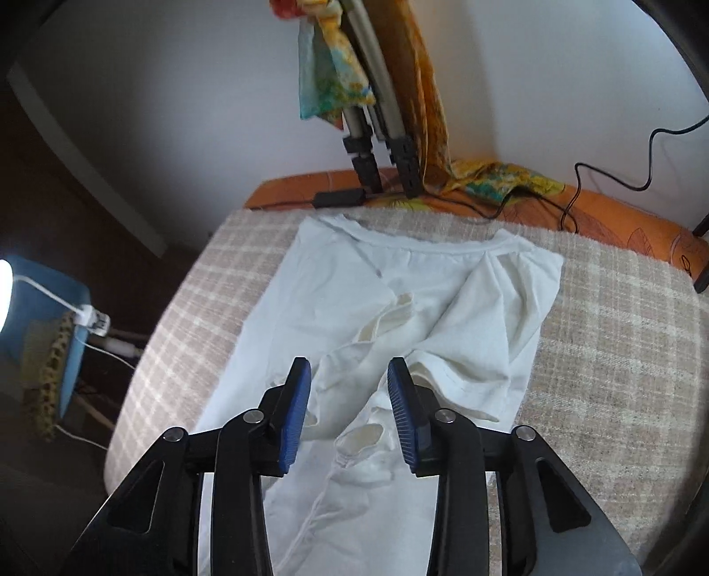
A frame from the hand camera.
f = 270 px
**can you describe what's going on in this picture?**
a two-fingered gripper is reaching over a rumpled piece of fabric spread on a checked surface. behind it are some metal poles with patterned cloth hanging by them, and dark cables run along the back near a plain wall. off to the left there's a blue object with a plug and some cables near it.

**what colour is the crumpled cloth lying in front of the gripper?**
it's white.

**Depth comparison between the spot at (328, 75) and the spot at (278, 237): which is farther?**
the spot at (278, 237)

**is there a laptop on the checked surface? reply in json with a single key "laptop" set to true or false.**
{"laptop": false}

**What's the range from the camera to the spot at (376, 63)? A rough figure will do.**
roughly 0.16 m

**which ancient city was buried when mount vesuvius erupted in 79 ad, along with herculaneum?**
it was pompeii.

